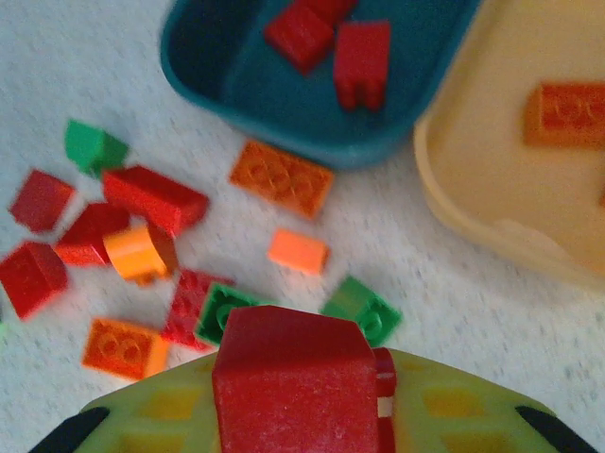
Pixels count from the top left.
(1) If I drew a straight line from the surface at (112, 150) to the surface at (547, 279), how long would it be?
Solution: 30.1 cm.
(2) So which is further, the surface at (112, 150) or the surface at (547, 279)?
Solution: The surface at (112, 150).
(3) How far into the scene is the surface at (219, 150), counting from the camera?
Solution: 27.0 cm.
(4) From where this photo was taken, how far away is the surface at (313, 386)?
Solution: 6.7 cm.
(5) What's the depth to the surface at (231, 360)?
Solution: 6.9 cm.
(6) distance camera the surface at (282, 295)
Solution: 24.4 cm.
